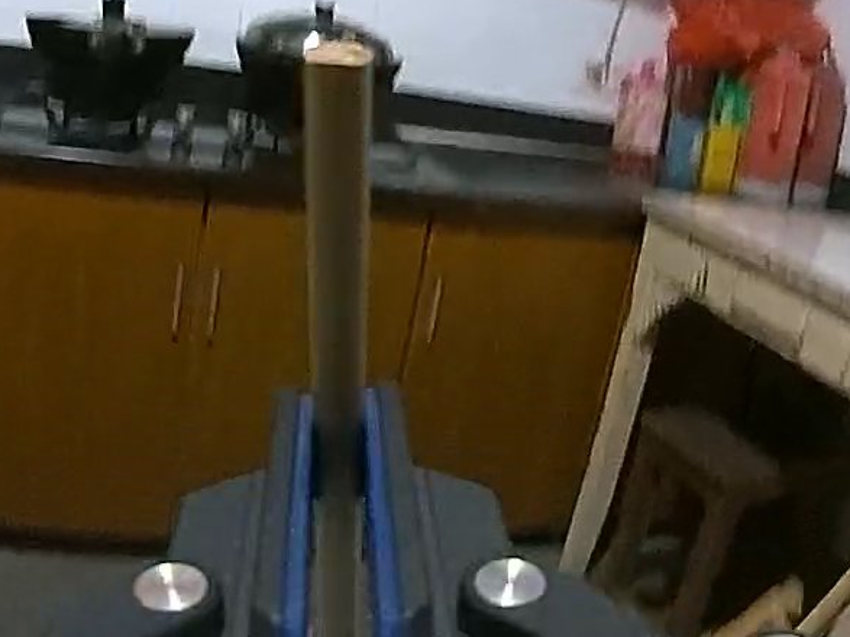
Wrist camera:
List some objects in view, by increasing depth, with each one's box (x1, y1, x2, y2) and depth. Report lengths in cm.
1. red bottle: [734, 45, 814, 206]; 183.9 cm
2. red bottle: [791, 48, 846, 208]; 194.6 cm
3. yellow bottle: [698, 77, 750, 194]; 207.9 cm

